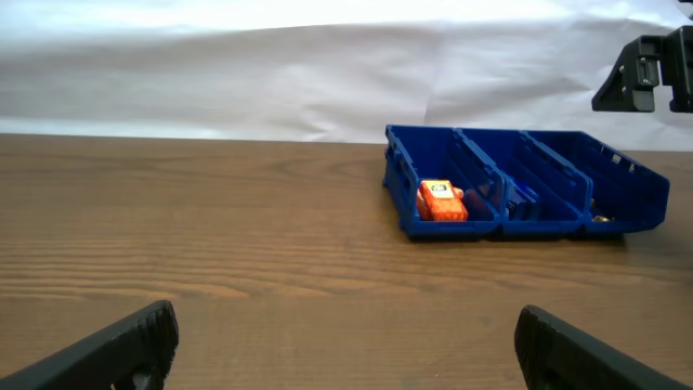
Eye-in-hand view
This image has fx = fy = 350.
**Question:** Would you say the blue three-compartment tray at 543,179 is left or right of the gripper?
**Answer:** right

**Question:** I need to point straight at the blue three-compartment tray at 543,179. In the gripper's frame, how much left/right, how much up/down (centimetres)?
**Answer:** right 23.7 cm and down 10.5 cm

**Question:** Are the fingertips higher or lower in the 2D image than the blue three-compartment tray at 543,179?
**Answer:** lower

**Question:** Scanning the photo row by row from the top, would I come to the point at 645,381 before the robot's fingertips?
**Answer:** no

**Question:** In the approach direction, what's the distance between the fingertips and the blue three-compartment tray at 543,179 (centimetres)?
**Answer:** approximately 35.2 cm

